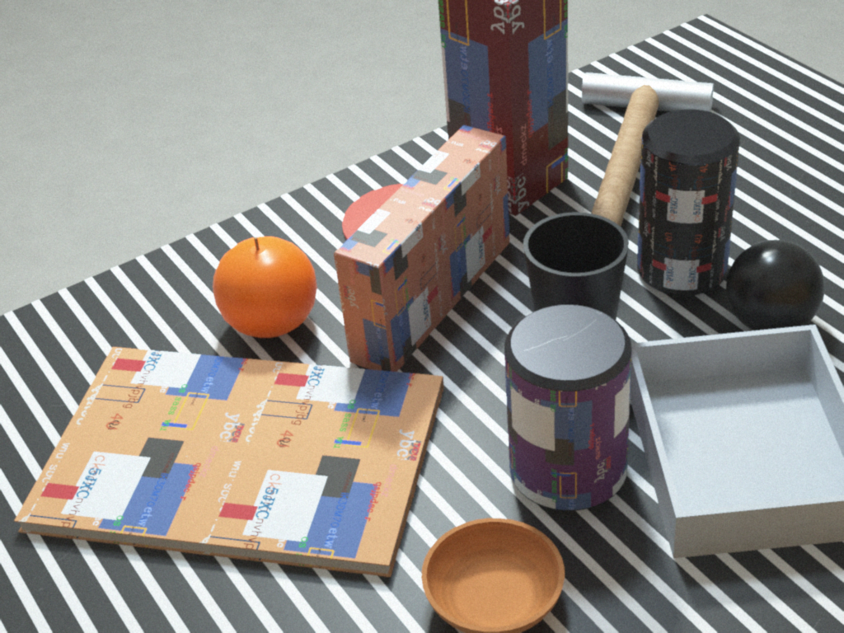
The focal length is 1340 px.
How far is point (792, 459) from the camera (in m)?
0.838
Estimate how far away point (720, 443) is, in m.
0.853
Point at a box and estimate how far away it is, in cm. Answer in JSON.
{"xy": [424, 249], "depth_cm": 91.1}
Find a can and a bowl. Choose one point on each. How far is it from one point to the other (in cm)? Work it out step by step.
Can: pixel (686, 201), depth ≈ 91.1 cm
Bowl: pixel (493, 576), depth ≈ 78.4 cm
Difference in the image plane ≈ 26.9 cm
Depth difference = 91.1 − 78.4 = 12.7 cm
Distance = √(difference in the image plane² + depth difference²) = √(26.9² + 12.7²) = 29.7 cm
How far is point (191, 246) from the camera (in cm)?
106.1
